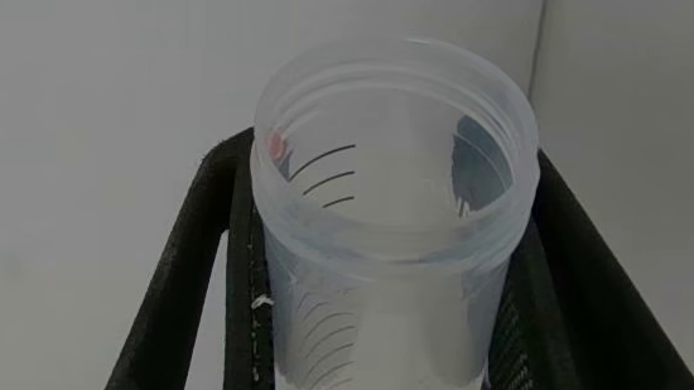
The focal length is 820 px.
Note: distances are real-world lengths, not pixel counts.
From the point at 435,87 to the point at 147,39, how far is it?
148mm

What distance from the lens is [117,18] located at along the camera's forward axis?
0.882 feet

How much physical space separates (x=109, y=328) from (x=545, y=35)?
22.4 cm

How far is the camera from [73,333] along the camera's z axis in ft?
1.144

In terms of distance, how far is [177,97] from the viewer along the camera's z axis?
29.7 centimetres

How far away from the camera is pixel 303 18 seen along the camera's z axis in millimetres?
298

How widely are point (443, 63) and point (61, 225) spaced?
20.2 centimetres

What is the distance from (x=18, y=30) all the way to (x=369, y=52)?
14.8cm

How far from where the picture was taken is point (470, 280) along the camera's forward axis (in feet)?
0.427

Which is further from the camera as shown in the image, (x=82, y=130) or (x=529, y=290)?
(x=82, y=130)

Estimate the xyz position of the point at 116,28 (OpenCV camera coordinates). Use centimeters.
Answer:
(-7.7, -5.6, 27.0)

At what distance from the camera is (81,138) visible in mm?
291

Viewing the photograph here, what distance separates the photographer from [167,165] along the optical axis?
12.36 inches

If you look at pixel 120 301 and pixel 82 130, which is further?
pixel 120 301

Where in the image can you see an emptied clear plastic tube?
(389,231)

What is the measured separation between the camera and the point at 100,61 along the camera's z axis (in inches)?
10.83

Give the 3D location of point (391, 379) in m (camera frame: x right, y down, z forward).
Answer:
(0.007, 0.032, 0.144)

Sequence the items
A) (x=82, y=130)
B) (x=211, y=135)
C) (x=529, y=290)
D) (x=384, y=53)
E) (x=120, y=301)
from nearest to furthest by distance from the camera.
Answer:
(x=529, y=290), (x=384, y=53), (x=82, y=130), (x=211, y=135), (x=120, y=301)
